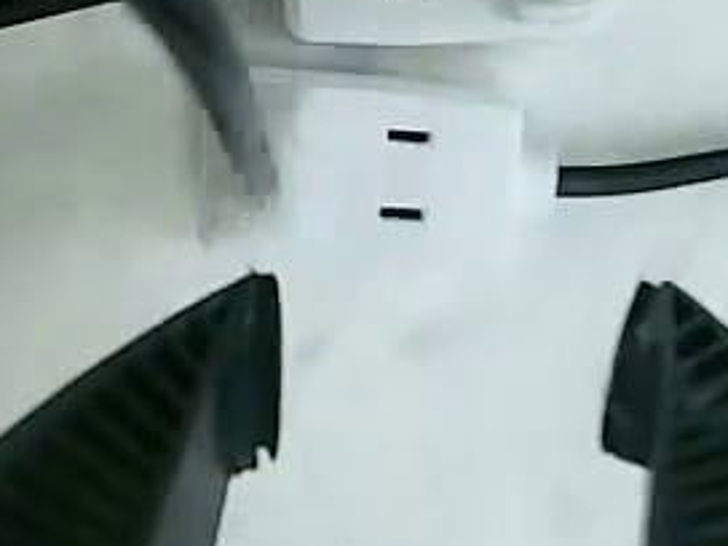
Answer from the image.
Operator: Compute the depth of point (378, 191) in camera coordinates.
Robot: Its depth is about 7.6 inches.
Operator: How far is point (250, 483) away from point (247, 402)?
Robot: The distance is about 3.6 inches.
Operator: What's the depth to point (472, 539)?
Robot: 8.7 inches, roughly.
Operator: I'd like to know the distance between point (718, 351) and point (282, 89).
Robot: Around 3.5 inches, point to point.
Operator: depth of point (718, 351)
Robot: Somewhere near 4.7 inches.
